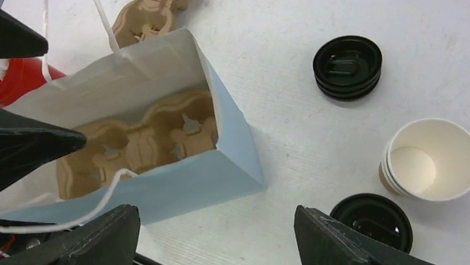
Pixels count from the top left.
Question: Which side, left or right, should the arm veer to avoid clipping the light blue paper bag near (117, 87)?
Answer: Right.

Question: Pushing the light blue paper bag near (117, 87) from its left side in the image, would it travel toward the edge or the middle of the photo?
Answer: The middle.

